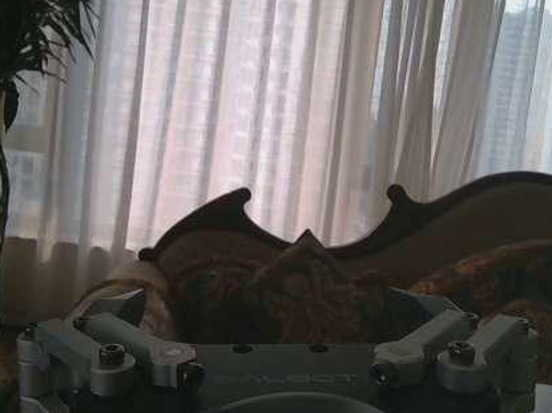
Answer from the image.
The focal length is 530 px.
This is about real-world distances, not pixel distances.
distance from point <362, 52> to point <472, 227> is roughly 102 centimeters
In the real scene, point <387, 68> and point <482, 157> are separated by 64 centimeters, point to point.
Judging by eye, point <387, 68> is 248 centimeters from the camera.
